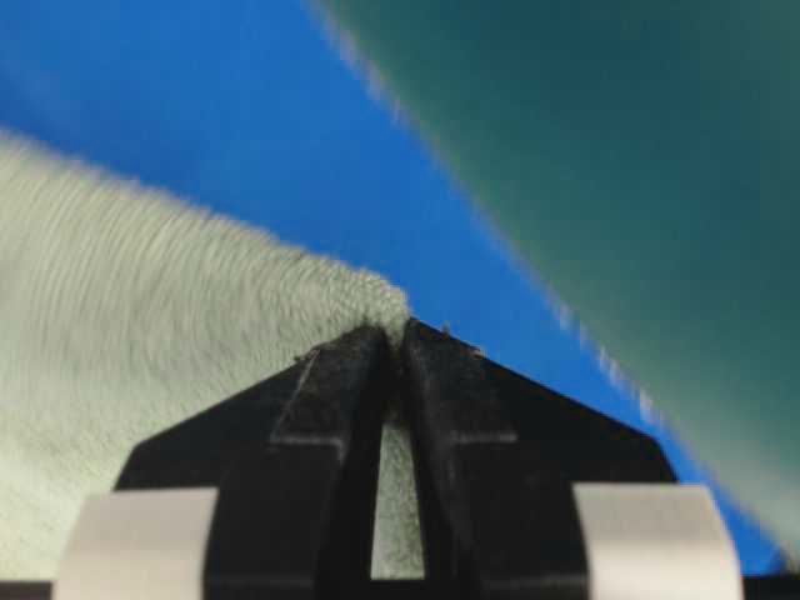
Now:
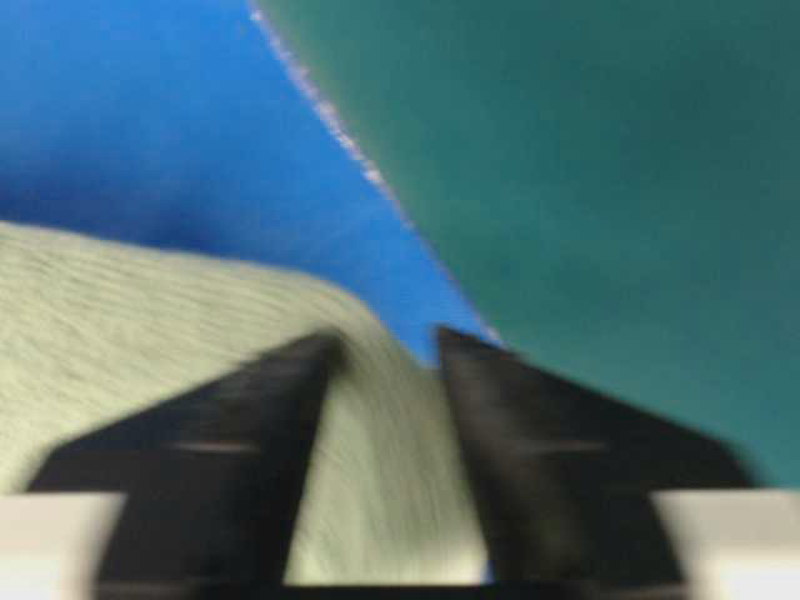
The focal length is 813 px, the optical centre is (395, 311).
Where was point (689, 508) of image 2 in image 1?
on the gripper
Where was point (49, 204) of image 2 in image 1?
[195, 119]
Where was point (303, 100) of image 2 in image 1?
[337, 61]
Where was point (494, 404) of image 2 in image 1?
on the gripper
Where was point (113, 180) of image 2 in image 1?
[230, 106]
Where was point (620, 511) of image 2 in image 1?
on the gripper
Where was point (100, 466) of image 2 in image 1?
on the gripper
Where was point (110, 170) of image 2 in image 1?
[229, 100]
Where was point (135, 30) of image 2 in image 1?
[239, 23]
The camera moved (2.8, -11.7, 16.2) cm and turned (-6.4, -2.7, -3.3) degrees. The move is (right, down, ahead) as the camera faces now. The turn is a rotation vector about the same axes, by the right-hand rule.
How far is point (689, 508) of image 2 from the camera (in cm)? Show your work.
Match in image 1: it moves with the camera, so can't triangulate
Estimated depth ≈ 7.8 cm
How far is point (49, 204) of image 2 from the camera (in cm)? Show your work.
Match in image 1: (195, 119)
Lens distortion: small
Without the rotation = (195, 119) rotated by (6.4, 2.7, 3.3) degrees = (243, 12)
Parallax in x = 243 − 49 = 194 px
Pixels from centre = 243 − 395 = -152 px
Depth = (focal length × move right − pixels from centre × move ahead) ÷ parallax = (813 × 2.8 − (-152) × 16.2) ÷ 194 = (2276.4 − (-2462.4)) ÷ 194 = 4738.8 ÷ 194 = 24.4 cm
